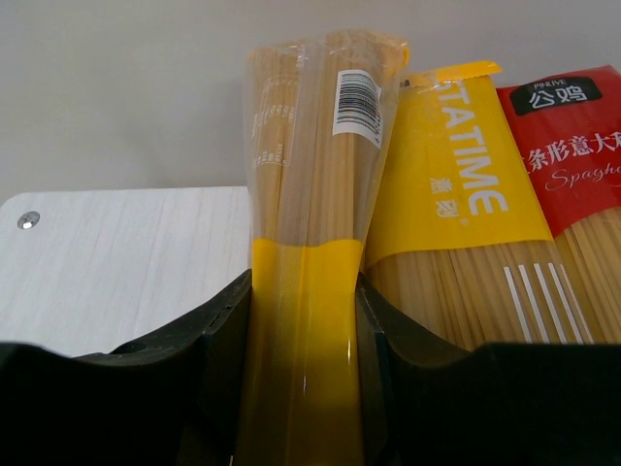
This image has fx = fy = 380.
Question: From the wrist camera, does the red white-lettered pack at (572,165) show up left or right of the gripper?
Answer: Right.

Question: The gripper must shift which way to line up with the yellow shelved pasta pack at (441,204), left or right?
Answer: Right.

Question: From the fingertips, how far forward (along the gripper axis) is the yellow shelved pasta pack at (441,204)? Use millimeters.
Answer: ~37 mm.

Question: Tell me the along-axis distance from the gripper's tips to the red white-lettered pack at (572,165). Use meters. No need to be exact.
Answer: ~0.05 m.

